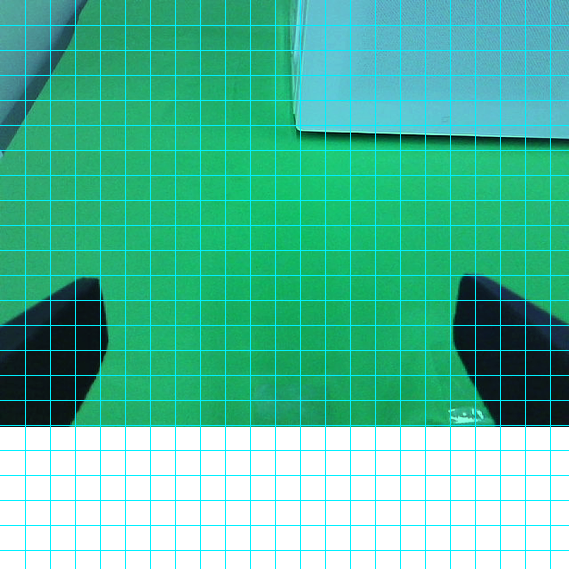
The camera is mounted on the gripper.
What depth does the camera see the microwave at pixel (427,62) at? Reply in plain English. Depth: 412 mm.
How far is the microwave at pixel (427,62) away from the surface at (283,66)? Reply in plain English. It comes to 171 mm.
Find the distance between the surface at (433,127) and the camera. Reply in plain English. It's 462 mm away.
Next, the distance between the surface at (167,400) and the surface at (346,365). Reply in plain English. About 103 mm.
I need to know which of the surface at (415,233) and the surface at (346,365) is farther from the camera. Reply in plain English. The more distant is the surface at (415,233).
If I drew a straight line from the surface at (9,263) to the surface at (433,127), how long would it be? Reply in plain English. Close to 341 mm.
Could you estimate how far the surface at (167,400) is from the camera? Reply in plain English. About 298 mm.
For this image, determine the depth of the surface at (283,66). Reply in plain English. The camera is 539 mm from the surface at (283,66).
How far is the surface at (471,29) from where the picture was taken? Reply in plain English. The surface at (471,29) sits about 392 mm away.
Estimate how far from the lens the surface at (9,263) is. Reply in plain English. Depth: 356 mm.
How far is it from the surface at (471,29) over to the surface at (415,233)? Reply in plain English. About 152 mm apart.
